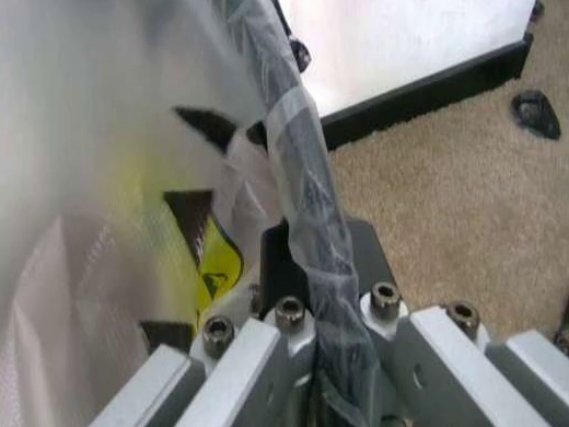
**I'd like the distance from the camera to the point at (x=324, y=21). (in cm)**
42

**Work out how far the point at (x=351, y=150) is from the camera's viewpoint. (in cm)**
53

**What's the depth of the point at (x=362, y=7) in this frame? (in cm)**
42

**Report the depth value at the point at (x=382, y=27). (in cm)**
45

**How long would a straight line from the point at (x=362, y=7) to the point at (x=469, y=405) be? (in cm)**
42

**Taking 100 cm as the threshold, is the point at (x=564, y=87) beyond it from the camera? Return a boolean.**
False

